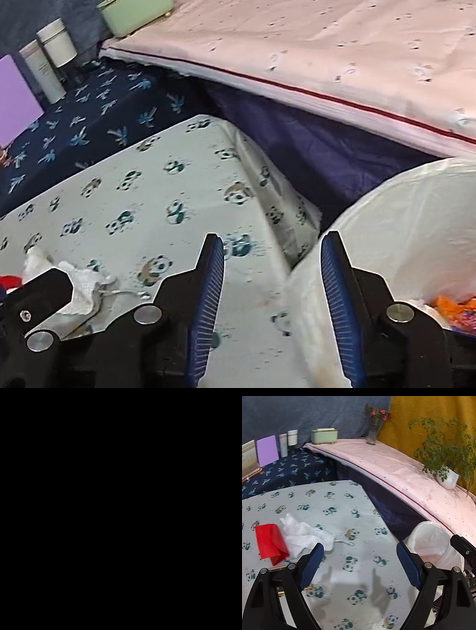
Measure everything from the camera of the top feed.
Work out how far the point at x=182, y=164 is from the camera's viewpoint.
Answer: I'd estimate 0.431 metres.
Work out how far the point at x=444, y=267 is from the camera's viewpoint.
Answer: I'd estimate 0.343 metres.
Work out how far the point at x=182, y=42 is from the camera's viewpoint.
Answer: I'd estimate 0.608 metres.
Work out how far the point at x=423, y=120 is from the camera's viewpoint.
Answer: I'd estimate 0.292 metres.
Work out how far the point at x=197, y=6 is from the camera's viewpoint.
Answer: I'd estimate 0.838 metres.
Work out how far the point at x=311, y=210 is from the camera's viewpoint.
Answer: I'd estimate 0.692 metres.
